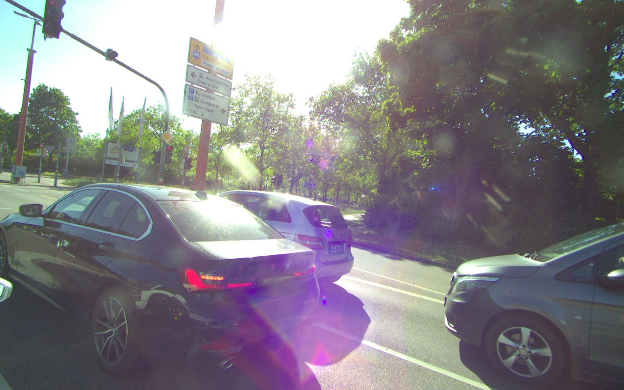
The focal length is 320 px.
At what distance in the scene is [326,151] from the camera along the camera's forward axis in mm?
29217

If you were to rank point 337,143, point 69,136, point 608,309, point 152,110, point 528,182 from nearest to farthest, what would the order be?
point 608,309, point 528,182, point 337,143, point 152,110, point 69,136

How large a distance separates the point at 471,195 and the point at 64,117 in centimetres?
6382

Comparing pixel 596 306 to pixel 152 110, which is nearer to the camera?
pixel 596 306

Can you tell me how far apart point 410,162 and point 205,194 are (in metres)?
13.7

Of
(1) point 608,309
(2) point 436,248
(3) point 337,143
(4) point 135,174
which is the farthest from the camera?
(4) point 135,174

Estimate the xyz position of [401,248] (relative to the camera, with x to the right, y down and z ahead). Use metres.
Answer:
(3.53, 1.72, 12.79)

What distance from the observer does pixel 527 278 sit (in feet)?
11.0

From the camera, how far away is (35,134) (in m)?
50.5

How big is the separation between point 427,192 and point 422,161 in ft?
13.0

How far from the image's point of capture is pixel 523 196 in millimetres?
14105

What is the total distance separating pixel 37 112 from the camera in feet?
171

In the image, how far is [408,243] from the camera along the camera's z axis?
555 inches

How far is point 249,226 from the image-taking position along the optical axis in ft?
10.6

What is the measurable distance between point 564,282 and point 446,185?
14282 millimetres

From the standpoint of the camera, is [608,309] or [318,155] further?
[318,155]

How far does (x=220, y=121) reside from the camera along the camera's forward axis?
13.5 m

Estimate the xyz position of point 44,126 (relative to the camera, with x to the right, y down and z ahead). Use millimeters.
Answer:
(-42810, -11794, 50934)

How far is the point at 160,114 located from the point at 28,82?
14.6 metres

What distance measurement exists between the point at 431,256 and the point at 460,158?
4.77 metres

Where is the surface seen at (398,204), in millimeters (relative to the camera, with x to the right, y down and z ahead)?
(4406, 41, 16536)

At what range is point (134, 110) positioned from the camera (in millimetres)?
38894

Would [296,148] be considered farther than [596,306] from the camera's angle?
Yes
